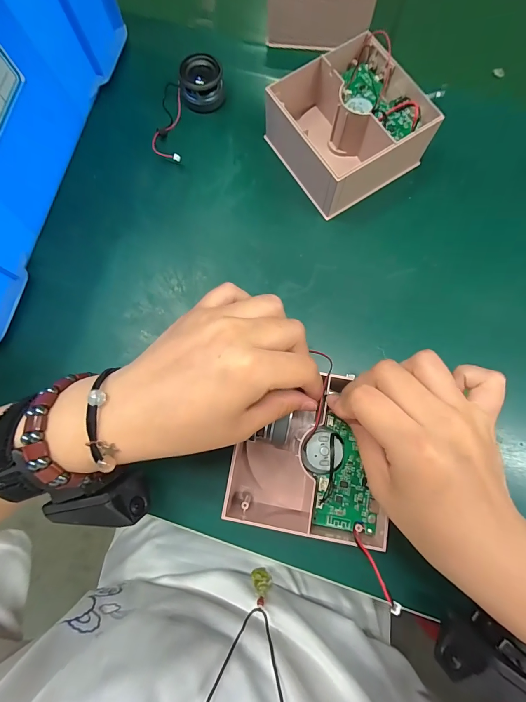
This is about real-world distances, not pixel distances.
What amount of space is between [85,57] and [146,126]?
0.066 m

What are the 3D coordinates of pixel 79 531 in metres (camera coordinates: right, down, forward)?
(-0.546, 0.536, 0.989)

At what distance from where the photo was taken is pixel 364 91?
27.6cm

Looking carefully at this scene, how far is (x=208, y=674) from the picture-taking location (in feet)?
0.650

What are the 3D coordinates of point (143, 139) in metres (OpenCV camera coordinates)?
(-0.109, -0.192, 0.302)

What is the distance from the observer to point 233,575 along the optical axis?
31.8cm

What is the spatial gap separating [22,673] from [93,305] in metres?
0.237

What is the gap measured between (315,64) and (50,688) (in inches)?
17.50

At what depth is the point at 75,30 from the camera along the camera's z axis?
0.878 ft

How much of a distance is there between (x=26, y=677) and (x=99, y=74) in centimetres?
44.7

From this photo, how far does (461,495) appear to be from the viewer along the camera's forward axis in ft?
0.503

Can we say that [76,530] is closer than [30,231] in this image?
No

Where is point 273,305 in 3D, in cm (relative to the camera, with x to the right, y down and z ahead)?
(0.6, -2.7, 19.2)

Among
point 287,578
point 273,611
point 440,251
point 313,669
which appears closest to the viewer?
point 313,669

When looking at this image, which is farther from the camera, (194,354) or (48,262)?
(48,262)

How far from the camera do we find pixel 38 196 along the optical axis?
27.9 centimetres

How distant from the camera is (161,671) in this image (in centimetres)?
19.1

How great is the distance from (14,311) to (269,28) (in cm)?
35.6

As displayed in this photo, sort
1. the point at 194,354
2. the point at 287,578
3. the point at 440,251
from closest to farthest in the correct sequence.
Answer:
the point at 194,354 < the point at 440,251 < the point at 287,578

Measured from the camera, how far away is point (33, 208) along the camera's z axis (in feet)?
0.901

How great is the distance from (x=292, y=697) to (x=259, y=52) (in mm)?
523

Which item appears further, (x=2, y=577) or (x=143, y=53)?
(x=143, y=53)

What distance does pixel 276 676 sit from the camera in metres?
0.205
